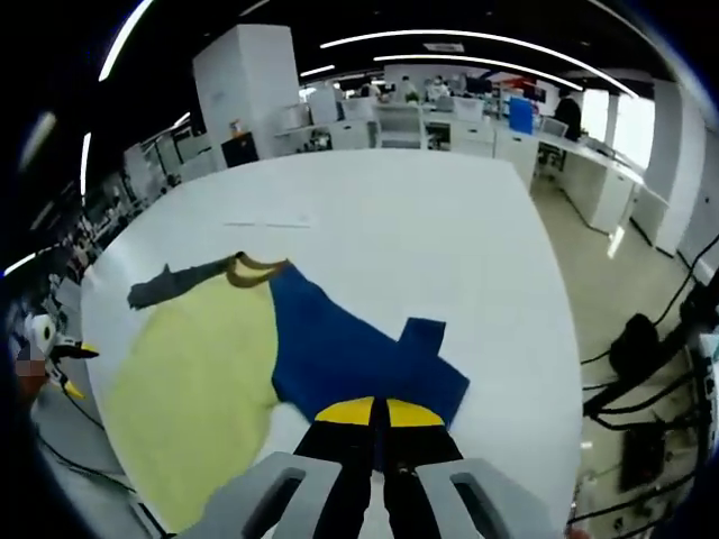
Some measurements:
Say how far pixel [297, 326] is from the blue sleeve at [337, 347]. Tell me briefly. About 6.0 cm apart.
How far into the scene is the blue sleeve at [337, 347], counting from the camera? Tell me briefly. Its depth is about 24.4 cm.
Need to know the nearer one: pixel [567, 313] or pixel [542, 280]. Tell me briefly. Pixel [567, 313] sits closer.
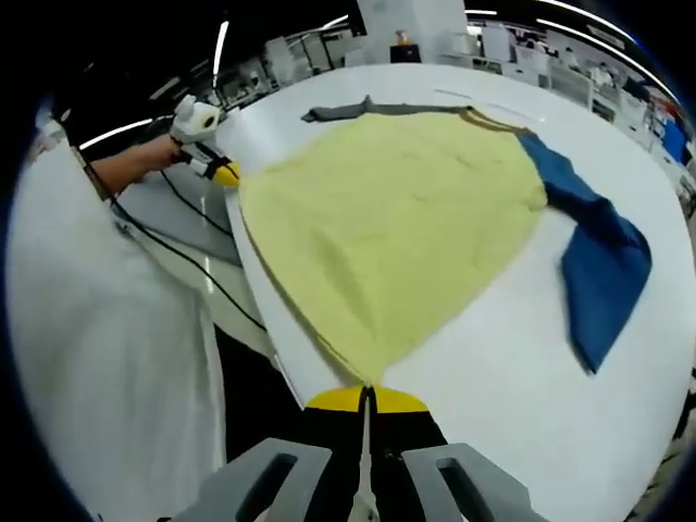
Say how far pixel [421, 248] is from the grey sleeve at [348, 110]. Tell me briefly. About 45.0 cm apart.
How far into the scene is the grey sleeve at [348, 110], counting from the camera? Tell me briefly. Its depth is about 42.5 cm.
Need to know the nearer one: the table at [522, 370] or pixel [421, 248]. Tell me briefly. The table at [522, 370] sits closer.
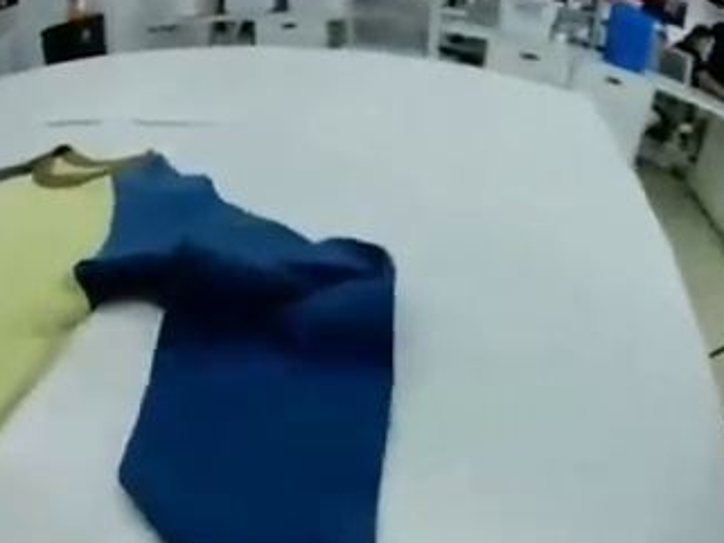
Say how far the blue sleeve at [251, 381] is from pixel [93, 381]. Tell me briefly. About 7.3 cm apart.
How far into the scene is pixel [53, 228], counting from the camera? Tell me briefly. Its depth is about 27.9 cm.
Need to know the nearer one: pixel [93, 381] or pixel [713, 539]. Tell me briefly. Pixel [713, 539] sits closer.
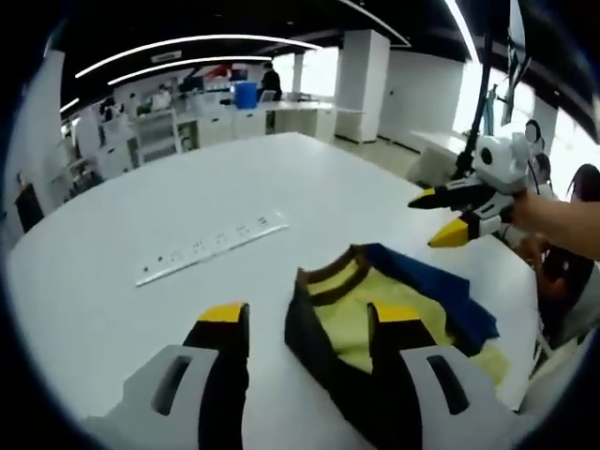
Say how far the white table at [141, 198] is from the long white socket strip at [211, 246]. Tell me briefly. About 31.1 cm apart.
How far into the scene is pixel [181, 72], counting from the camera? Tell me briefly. Its depth is about 371.5 cm.
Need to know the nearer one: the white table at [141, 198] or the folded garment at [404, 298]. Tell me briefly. The folded garment sits closer.
